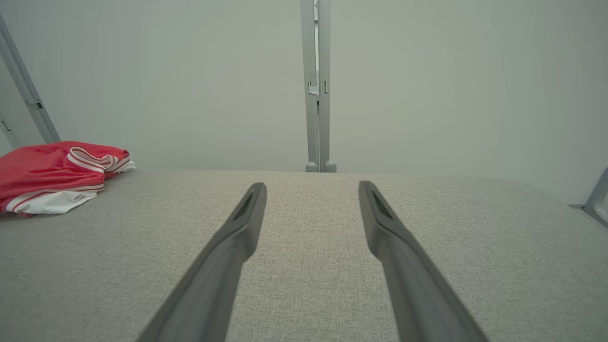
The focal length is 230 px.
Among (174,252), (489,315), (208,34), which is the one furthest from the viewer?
(208,34)

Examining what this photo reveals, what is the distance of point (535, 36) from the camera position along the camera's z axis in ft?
1.744

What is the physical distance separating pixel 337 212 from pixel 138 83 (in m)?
0.746

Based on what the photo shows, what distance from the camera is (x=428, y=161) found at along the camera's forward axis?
0.690m

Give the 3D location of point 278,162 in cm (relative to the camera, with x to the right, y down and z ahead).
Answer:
(-8.0, -2.5, 75.6)

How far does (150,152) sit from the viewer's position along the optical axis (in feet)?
2.625

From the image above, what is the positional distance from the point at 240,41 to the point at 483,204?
66.5cm

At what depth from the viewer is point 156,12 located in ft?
2.048

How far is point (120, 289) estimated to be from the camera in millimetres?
233

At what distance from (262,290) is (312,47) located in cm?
59.7

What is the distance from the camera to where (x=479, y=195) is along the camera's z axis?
0.373 meters

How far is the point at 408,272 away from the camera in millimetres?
68

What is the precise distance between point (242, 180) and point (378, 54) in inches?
18.72

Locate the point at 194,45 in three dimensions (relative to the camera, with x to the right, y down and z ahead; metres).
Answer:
(-0.304, -0.351, 0.648)

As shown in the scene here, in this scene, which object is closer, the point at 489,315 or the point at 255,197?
the point at 255,197

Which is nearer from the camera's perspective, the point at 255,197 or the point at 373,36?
the point at 255,197

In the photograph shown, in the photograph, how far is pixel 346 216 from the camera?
324 mm
